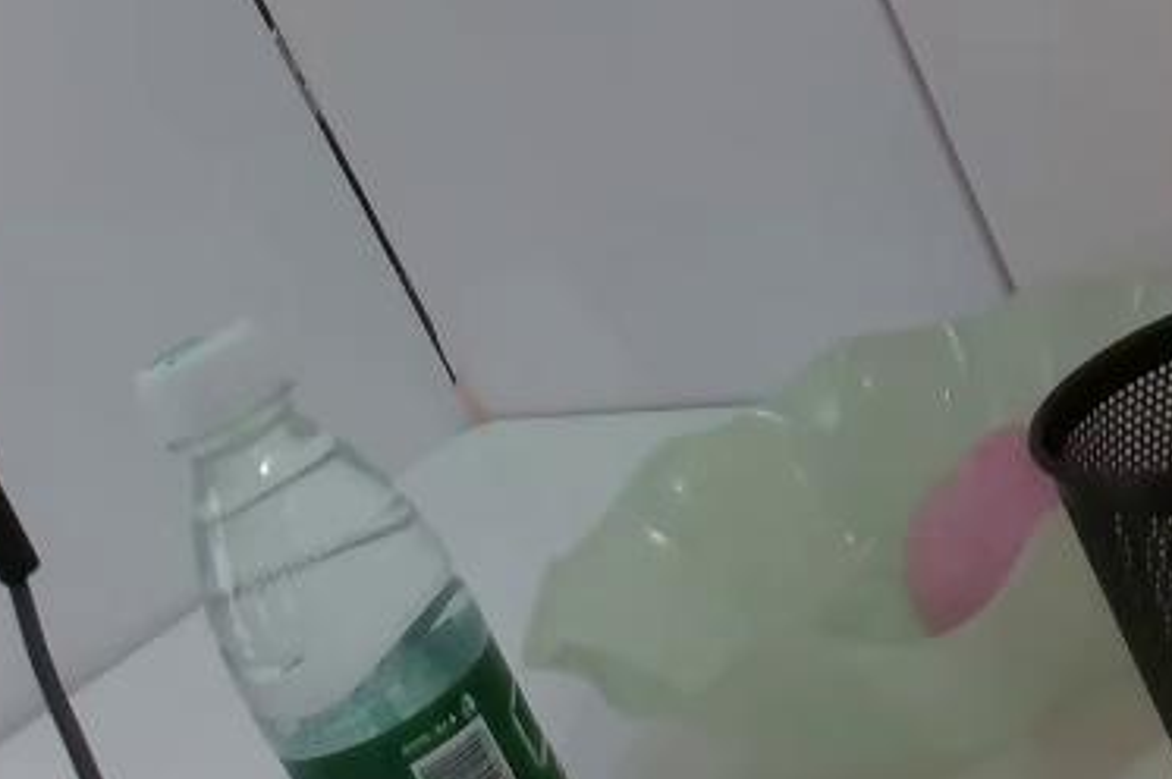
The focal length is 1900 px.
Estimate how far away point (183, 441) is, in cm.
43.9
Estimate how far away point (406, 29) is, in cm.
86.8
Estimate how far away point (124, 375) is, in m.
0.914
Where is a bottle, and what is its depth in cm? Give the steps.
Location: (384, 695)
Edge pixels: (263, 727), (478, 610)
Apparent span = √((478 - 263)² + (727 - 610)²) = 245 px
True span ≈ 5.7 cm
Distance from the camera = focal length × true span / apparent span = 1900 × 5.7 / 245 = 44.2 cm
